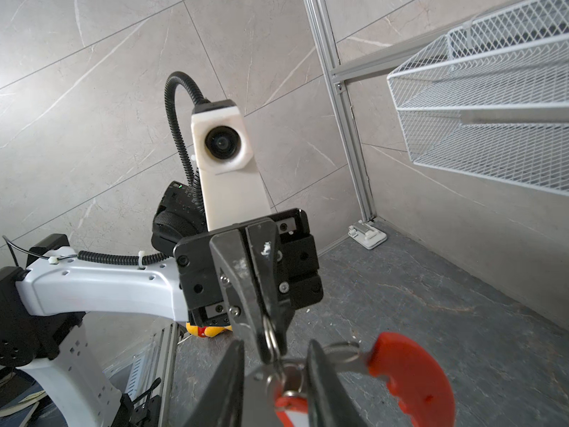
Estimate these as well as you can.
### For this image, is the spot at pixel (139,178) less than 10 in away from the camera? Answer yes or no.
No

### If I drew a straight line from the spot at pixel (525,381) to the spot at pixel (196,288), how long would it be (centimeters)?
47.5

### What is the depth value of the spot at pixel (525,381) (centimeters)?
35.3

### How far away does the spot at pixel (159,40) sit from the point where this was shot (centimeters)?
52.4

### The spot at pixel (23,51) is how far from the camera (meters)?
0.461

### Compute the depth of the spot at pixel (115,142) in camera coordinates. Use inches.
22.0

